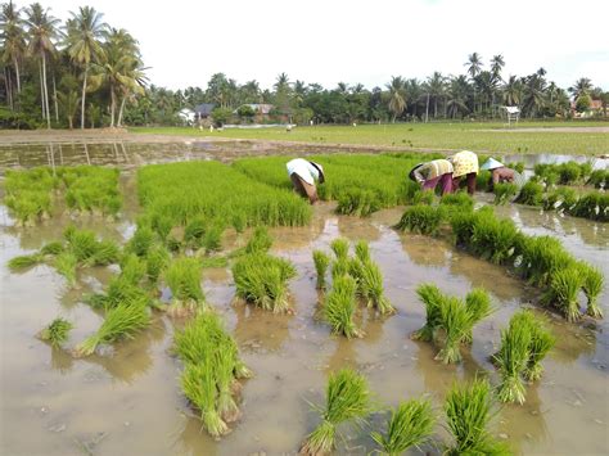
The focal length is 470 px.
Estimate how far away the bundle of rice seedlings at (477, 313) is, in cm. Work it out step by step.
Opposite edges: (471, 289), (471, 341)
Real span ≈ 36.5 cm
Span in the image = 341 − 289 = 52 px
Distance from the camera = focal length × real span / span in the image = 470 × 36.5 / 52 = 329.9 cm
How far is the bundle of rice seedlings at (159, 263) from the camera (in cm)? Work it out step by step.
Opposite edges: (165, 247), (147, 277)
Real span ≈ 32.9 cm
Span in the image = √((165 − 147)² + (277 − 247)²) = 35 px
Distance from the camera = focal length × real span / span in the image = 470 × 32.9 / 35 = 441.8 cm
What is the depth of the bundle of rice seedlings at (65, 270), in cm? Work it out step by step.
Opposite edges: (68, 252), (68, 285)
Real span ≈ 31.2 cm
Span in the image = 285 − 252 = 33 px
Distance from the camera = focal length × real span / span in the image = 470 × 31.2 / 33 = 444.4 cm
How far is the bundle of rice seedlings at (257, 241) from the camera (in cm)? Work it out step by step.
Opposite edges: (259, 226), (259, 252)
Real span ≈ 28.6 cm
Span in the image = 252 − 226 = 26 px
Distance from the camera = focal length × real span / span in the image = 470 × 28.6 / 26 = 517.0 cm
